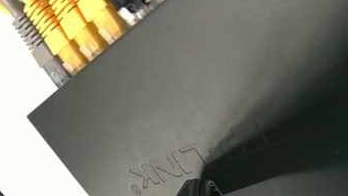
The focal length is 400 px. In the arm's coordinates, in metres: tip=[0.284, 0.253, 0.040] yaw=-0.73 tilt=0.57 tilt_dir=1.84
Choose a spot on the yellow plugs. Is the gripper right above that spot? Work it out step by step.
Yellow plugs: pixel (71, 7)
Spot straight below the gripper: (205, 181)
Offset right in the image ≈ -0.059 m
Offset up in the image ≈ 0.057 m
Image right, in the arm's axes = (cos(yaw), sin(yaw)) = (cos(-0.73), sin(-0.73)) = (0.745, -0.667)
Image up, in the arm's axes = (-sin(yaw), cos(yaw)) = (0.667, 0.745)
Move = offset right · image right + offset up · image up = -0.059 · (0.745, -0.667) + 0.057 · (0.667, 0.745) = (-0.006, 0.082) m
New position = tip + move = (0.284, 0.253) + (-0.006, 0.082) = (0.278, 0.335) m
Distance to move = √((-0.006)² + 0.082²) = 0.082 m
Lined up (within 0.02 m)? 0.082 ≥ 0.02, so no
